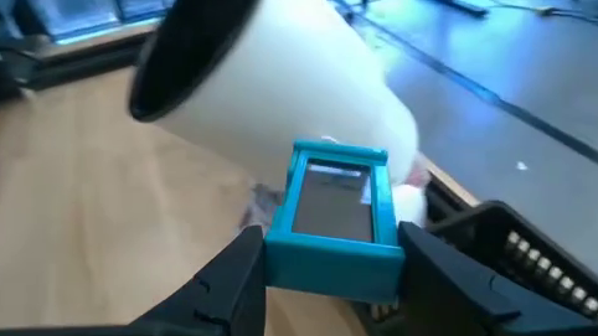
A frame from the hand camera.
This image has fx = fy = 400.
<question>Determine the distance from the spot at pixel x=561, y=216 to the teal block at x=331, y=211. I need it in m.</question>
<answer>1.570 meters</answer>
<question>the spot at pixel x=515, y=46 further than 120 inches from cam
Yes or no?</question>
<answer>no</answer>
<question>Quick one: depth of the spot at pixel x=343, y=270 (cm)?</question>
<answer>9.6 centimeters</answer>
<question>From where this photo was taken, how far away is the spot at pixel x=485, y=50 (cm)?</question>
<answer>238.4 centimeters</answer>
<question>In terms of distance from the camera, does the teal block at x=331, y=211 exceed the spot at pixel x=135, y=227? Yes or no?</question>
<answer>no</answer>
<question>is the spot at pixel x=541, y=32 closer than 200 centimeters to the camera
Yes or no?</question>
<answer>no</answer>
